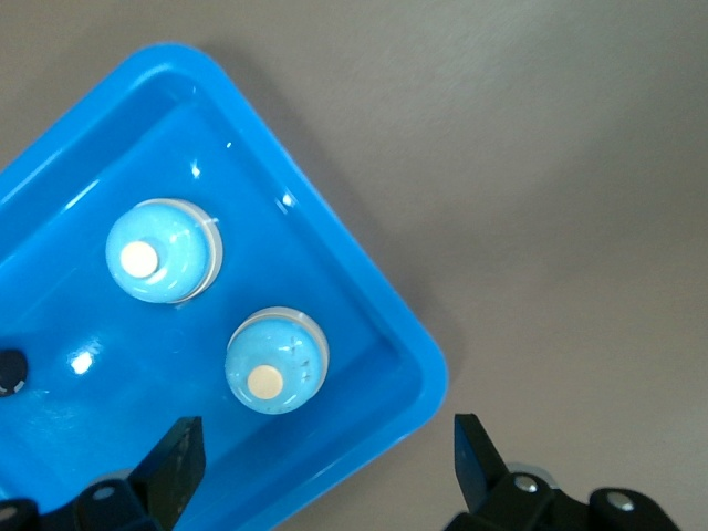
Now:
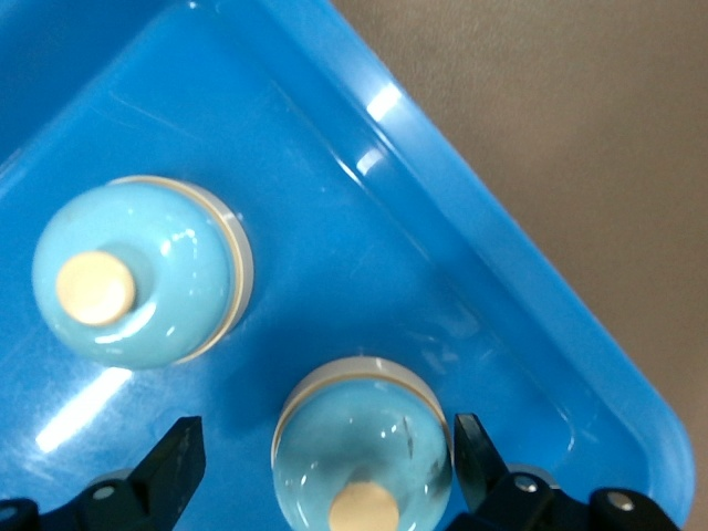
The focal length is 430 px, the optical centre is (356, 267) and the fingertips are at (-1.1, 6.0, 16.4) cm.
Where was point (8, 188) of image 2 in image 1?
[88, 198]
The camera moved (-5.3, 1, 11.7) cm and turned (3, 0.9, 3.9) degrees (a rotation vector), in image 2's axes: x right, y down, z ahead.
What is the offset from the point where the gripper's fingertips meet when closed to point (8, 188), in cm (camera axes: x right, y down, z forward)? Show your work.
Same point in image 1: (88, 198)
Lens distortion: small
With the camera's turn undone = (88, 198) rotated by (-3, -0.9, -3.9) degrees = (77, 239)
Parallax in x = 77 - 8 = 69 px
Pixels from centre = 77 - 356 = -279 px
Depth = (focal length * move right - pixels from centre * move ahead) / parallax = (430 * (-5.3) - (-279) * 11.7) / 69 = (-2279 - (-3264.3)) / 69 = 985.3 / 69 = 14.3 cm
Right of the camera ~ -11.8 cm
Down from the camera ~ -2.6 cm
From the fingertips = (right, down, depth) - fingertips = (-11.8, -2.6, 14.3) - (-1.1, 6.0, 16.4) = (-10.7, -8.6, -2.1) cm
Between the fingers? no
